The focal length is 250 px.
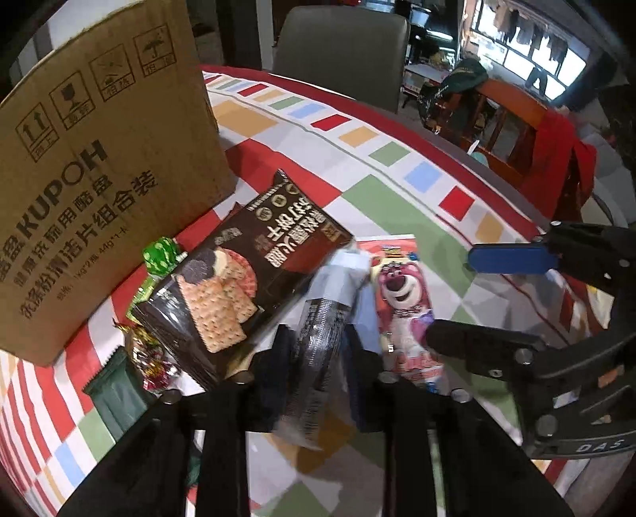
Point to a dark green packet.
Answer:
[115, 394]

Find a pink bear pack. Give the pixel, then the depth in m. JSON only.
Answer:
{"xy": [406, 310], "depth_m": 0.121}

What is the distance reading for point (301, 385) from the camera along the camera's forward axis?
0.101 metres

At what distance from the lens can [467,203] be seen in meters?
0.176

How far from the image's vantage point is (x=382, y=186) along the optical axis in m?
0.179

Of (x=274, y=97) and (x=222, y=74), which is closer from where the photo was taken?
(x=274, y=97)

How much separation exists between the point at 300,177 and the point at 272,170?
25mm

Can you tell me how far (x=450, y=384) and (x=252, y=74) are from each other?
0.474m

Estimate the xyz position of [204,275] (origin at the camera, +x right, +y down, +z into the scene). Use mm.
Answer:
(-53, 2, 110)

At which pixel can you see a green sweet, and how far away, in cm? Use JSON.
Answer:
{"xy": [161, 257], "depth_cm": 12.7}

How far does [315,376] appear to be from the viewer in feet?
0.336

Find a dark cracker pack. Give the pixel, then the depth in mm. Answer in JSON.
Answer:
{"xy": [243, 282], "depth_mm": 116}

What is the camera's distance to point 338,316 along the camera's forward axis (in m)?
0.117

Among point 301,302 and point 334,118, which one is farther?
point 334,118

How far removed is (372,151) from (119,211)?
0.664ft

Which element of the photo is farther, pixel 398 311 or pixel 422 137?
pixel 422 137

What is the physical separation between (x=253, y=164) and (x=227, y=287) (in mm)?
125

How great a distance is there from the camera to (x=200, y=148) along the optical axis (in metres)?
0.120

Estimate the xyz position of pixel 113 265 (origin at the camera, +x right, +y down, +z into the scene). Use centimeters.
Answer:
(-13.3, -0.4, 12.1)

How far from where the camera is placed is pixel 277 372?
0.271 ft

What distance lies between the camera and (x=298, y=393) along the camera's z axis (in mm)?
99
